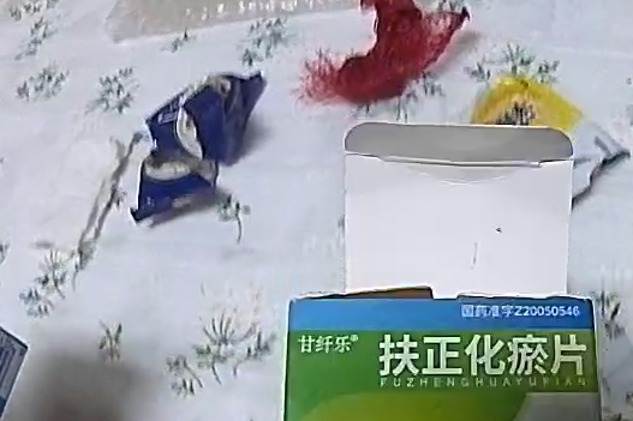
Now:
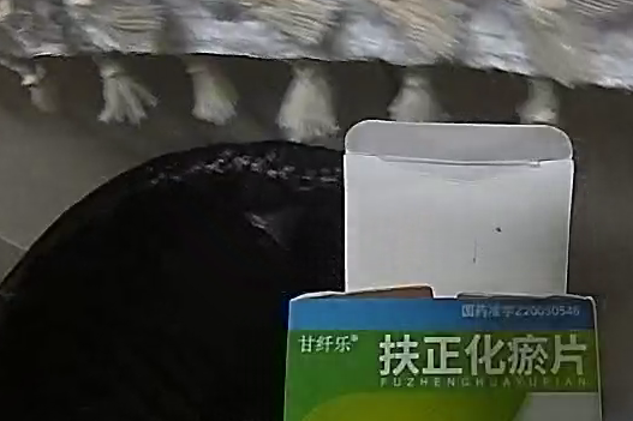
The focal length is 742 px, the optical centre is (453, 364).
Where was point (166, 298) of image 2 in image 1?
out of view
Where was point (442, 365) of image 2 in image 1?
moved
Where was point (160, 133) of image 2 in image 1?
out of view
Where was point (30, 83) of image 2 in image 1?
out of view
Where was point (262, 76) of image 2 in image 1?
out of view
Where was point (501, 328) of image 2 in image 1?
moved
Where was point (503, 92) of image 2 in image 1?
out of view
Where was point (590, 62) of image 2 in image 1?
out of view
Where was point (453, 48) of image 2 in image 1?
out of view
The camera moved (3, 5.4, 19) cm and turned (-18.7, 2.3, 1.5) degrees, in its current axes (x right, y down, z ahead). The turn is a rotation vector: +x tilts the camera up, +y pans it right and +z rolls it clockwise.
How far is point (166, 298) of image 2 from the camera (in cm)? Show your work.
In image 1: out of view, so can't triangulate
Estimated depth ≈ 34.9 cm
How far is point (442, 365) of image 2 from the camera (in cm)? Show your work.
In image 1: it moved, so can't triangulate
Estimated depth ≈ 11.0 cm
